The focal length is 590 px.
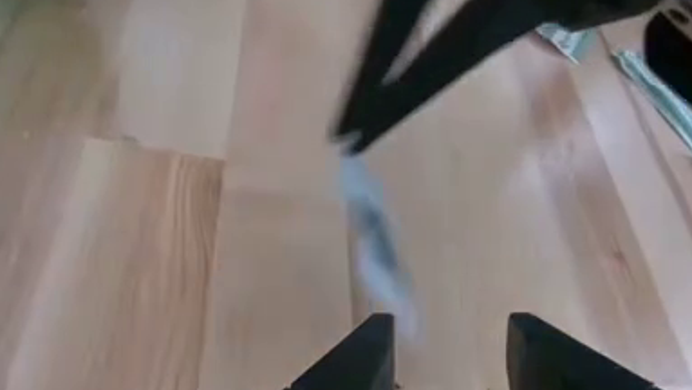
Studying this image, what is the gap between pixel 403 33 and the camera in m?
0.135

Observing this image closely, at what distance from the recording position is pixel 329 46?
0.906ft

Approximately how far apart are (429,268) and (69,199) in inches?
4.63

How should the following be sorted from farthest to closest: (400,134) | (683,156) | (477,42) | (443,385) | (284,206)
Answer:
(683,156), (400,134), (284,206), (443,385), (477,42)

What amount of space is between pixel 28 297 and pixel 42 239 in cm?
1.9

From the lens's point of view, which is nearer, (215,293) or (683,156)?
(215,293)

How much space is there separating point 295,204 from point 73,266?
72mm

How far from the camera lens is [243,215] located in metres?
0.199

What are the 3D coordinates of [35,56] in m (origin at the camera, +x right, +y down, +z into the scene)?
(-0.109, -0.048, 0.221)

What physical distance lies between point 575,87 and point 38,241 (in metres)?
0.270

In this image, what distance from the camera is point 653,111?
12.97 inches

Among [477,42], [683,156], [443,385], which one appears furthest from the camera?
[683,156]

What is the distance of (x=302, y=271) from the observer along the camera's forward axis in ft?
0.627

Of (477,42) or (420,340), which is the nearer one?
(477,42)

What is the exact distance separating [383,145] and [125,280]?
11.5 centimetres

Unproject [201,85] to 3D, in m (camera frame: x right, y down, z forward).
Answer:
(-0.055, -0.041, 0.235)

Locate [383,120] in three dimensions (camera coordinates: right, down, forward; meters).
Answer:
(0.010, -0.018, 0.145)

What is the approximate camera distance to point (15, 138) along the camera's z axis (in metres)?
0.195

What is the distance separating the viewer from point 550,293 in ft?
0.703

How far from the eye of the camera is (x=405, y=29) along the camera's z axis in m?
0.135

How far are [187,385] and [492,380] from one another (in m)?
0.094

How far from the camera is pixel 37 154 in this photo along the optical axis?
0.193 m

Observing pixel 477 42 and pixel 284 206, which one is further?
pixel 284 206
